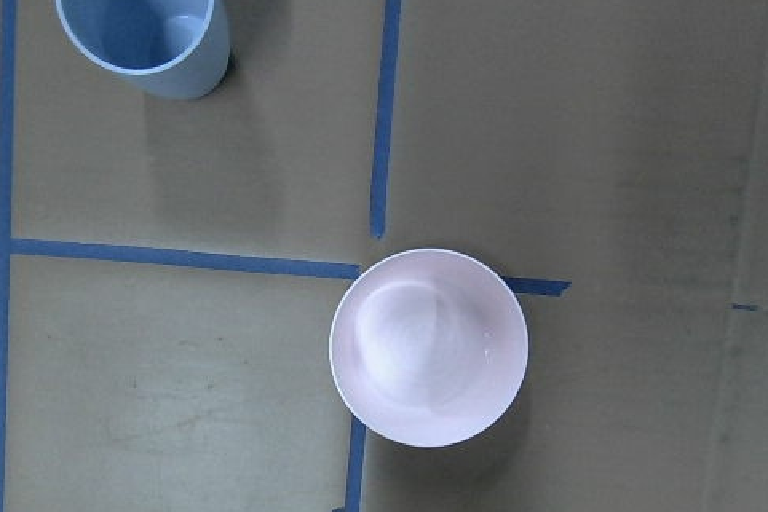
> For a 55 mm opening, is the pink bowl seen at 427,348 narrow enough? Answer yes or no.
no
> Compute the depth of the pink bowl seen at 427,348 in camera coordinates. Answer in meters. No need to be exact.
0.48 m
